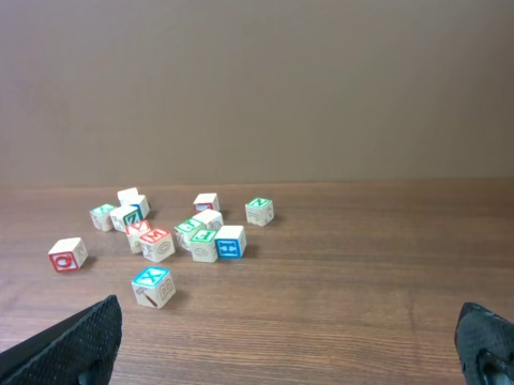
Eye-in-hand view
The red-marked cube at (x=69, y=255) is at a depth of 431 millimetres.
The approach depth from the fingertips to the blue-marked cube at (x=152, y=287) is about 208 millimetres.
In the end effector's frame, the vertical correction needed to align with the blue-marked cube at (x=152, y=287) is 165 millimetres down.
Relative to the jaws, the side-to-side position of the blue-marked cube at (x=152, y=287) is 141 millimetres to the left.
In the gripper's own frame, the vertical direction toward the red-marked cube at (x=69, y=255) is down.
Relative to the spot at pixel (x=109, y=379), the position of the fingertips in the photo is higher.
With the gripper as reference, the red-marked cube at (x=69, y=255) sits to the left.
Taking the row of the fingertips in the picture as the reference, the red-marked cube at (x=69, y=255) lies above it.
